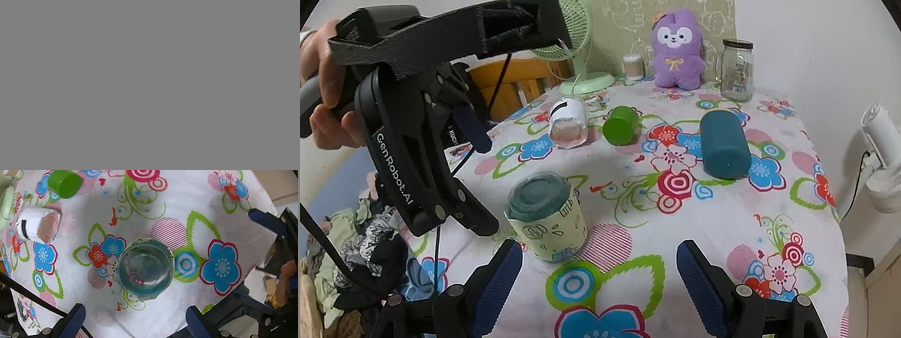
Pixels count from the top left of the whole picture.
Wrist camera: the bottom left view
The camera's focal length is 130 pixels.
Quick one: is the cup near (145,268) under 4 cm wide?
no
